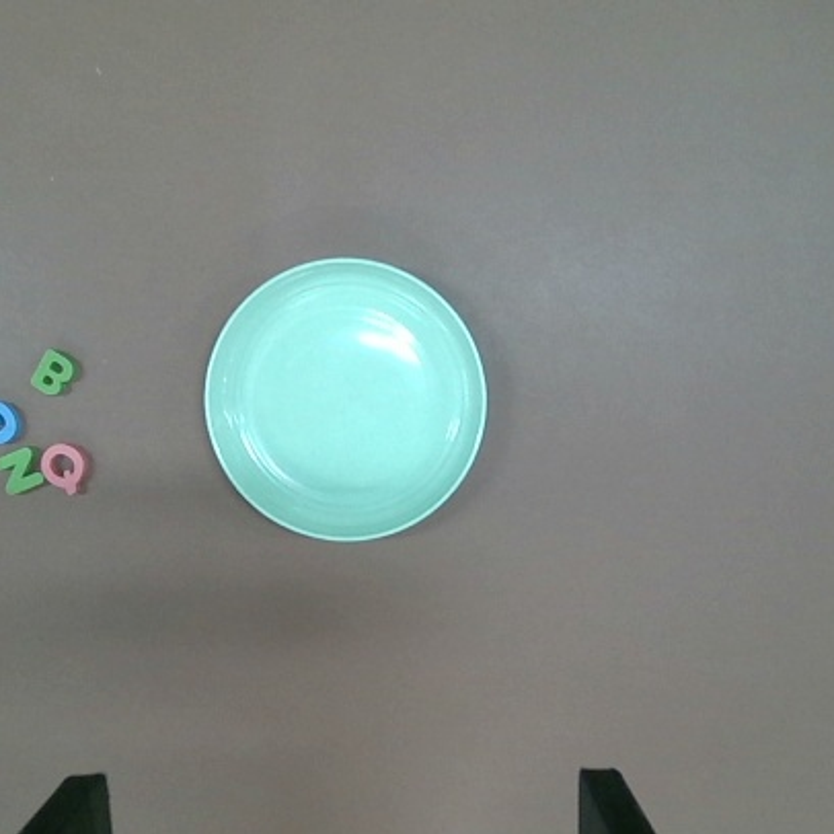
Query: Tell the distance of the fingers tips to the mint green plate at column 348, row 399. Reply in plain English.
Result: From the fingertips, the distance to the mint green plate comes to 0.437m.
